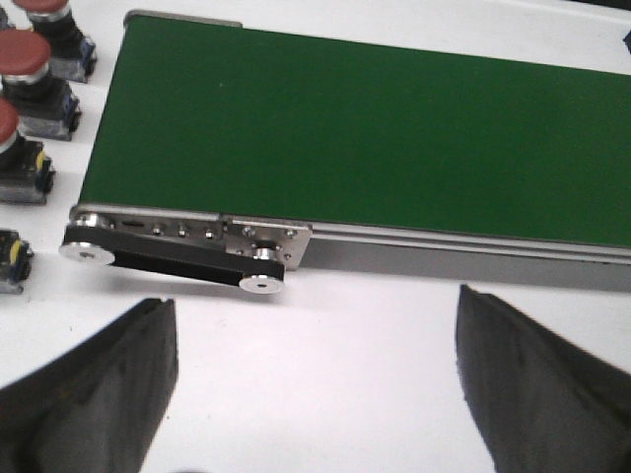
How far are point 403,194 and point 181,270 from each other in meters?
0.14

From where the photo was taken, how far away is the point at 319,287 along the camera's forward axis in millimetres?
336

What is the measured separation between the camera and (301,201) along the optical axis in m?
0.28

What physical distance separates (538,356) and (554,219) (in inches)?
9.64

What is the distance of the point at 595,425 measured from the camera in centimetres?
7.0

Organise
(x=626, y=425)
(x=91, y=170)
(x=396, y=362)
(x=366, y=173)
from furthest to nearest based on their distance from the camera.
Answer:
(x=396, y=362) > (x=366, y=173) > (x=91, y=170) > (x=626, y=425)

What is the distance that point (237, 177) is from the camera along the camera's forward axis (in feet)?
0.93

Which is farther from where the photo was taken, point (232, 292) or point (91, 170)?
point (232, 292)

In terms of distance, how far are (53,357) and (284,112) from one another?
0.20m

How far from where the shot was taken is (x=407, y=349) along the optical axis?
0.32m

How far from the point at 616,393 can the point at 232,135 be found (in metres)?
0.26

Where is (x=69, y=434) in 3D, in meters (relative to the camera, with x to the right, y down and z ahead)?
(-0.036, 0.032, 0.070)

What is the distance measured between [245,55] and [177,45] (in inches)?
1.75

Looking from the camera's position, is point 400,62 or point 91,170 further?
point 400,62

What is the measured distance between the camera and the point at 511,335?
95 mm

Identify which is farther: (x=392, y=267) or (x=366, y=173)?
(x=392, y=267)

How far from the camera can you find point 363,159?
304mm

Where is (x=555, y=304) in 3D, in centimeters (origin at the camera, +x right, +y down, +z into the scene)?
(17.4, 6.5, 35.4)

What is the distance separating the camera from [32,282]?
30.8 cm

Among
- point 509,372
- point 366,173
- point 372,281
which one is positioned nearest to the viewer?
point 509,372

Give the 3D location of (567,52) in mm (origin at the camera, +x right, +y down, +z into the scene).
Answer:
(249, -161, 484)

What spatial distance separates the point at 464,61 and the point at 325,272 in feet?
0.61

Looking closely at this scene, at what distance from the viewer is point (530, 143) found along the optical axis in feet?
1.08
